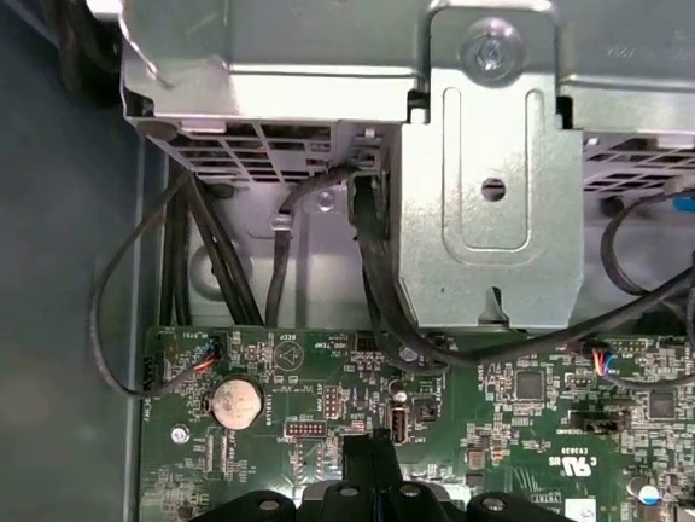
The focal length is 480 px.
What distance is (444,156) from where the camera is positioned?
12.4cm

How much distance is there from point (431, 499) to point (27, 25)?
15.3 centimetres

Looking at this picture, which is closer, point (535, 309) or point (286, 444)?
point (535, 309)

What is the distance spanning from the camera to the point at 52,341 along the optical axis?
0.137 metres

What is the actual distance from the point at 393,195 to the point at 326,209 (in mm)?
87

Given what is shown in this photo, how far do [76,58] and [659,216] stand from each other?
243mm

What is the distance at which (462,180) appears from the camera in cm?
12.4

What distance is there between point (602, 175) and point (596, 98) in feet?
0.208

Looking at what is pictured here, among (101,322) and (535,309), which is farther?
(101,322)

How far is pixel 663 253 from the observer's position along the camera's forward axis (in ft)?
0.732

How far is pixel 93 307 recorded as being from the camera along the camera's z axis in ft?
0.515

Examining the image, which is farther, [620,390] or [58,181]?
[620,390]

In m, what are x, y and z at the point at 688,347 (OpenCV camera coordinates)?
(0.148, 0.037, 0.208)

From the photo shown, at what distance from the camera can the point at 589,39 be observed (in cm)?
12.7

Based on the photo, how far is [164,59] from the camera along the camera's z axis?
0.258 feet

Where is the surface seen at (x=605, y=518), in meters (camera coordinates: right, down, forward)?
(0.109, 0.109, 0.203)

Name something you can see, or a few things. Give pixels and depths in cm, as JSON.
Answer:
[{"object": "coin battery", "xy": [237, 402], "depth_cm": 19.3}, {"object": "metal drive cage", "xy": [489, 192], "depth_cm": 12.5}]

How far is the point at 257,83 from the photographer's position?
4.89 inches
